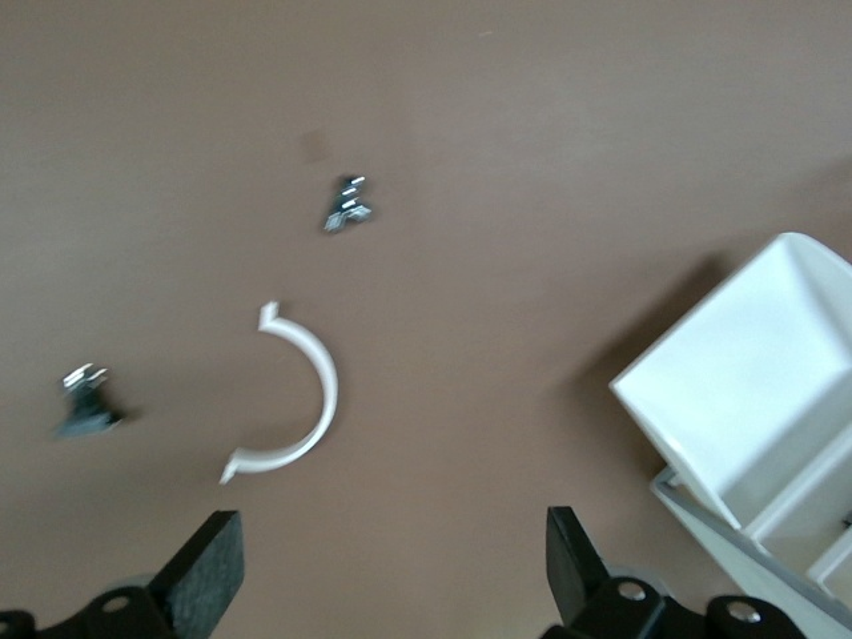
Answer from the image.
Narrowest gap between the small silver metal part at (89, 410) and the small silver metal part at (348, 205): 27cm
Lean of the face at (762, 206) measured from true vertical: 90 deg
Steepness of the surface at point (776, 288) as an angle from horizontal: 3 deg
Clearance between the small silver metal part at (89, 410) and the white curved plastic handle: 11cm
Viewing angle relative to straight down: 12 deg
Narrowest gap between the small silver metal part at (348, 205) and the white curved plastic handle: 9cm
